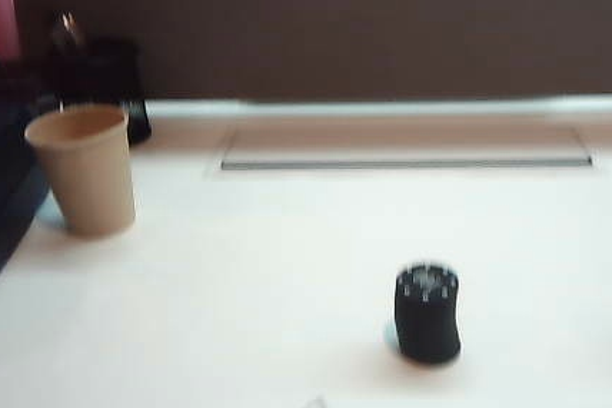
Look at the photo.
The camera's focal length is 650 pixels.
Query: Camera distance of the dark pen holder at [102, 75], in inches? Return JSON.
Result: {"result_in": 25.5}
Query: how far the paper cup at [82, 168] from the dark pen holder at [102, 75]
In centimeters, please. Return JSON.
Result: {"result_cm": 18.7}
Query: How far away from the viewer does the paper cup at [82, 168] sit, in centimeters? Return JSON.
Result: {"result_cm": 49.5}
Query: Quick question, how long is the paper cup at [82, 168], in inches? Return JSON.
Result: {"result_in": 4.3}
